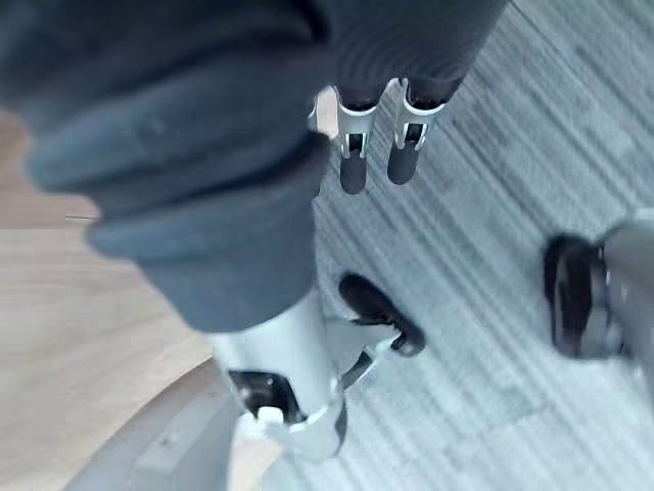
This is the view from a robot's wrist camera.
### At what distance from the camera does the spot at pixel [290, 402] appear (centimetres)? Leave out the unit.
14.0

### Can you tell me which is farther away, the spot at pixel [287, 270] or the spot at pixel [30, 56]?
spot at pixel [287, 270]

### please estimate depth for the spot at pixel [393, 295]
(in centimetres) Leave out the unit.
57.5

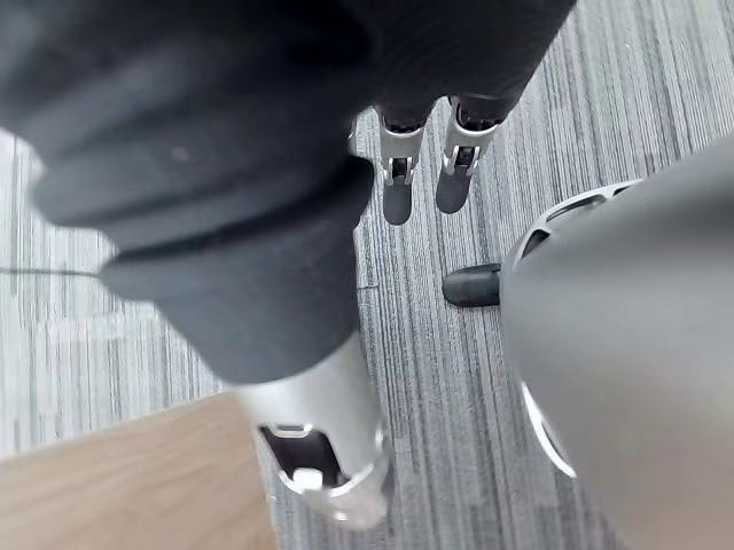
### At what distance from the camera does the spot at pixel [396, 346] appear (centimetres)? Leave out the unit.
62.2

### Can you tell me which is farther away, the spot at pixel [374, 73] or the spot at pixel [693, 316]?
spot at pixel [693, 316]

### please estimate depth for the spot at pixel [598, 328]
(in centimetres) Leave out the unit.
14.6

